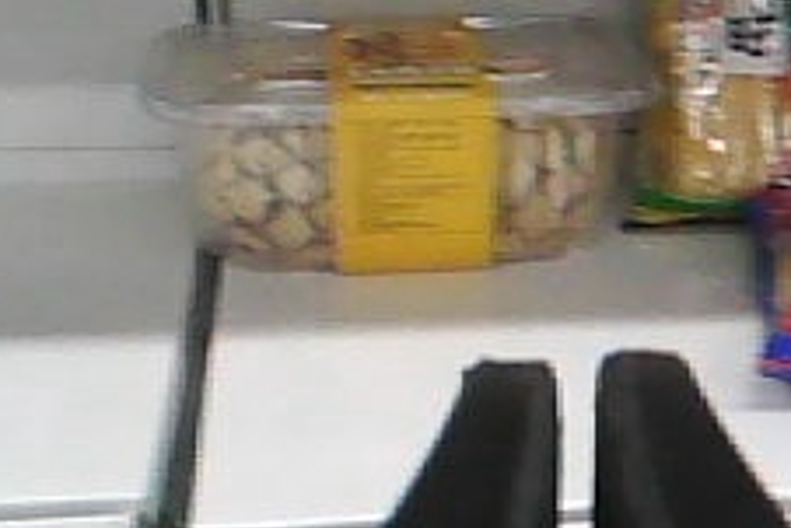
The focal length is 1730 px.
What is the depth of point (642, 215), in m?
0.860
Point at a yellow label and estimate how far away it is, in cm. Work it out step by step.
Pixel: (414, 92)
Edge pixels: (333, 149), (494, 143)
Span in the image = √((494 - 333)² + (149 - 143)²) = 161 px
True span ≈ 7.1 cm
Distance from the camera = focal length · true span / span in the image = 1730 · 7.1 / 161 = 76.3 cm
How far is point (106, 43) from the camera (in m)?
0.909
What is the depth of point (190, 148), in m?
0.778
